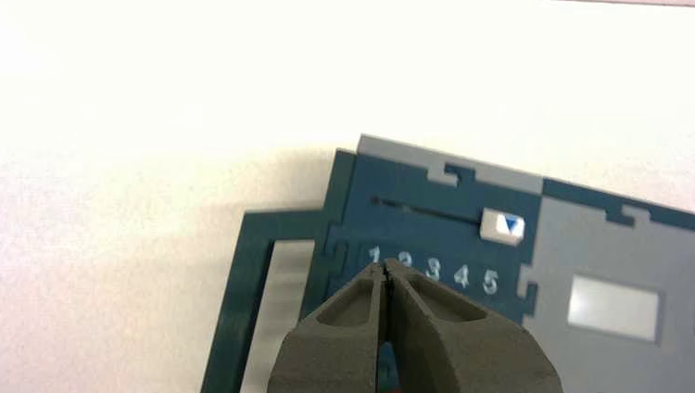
the white slider near (502,225) vs the surface at (467,39), which is further away
Tell me briefly. The more distant is the surface at (467,39).
The surface at (2,79) and the surface at (552,348): which is further from the camera? Tell me briefly. It's the surface at (2,79).
Tell me the distance between the surface at (2,79) and the white slider near (502,225). I need it in cm. Roughly is fine. Tell me briefly. Just about 36 cm.
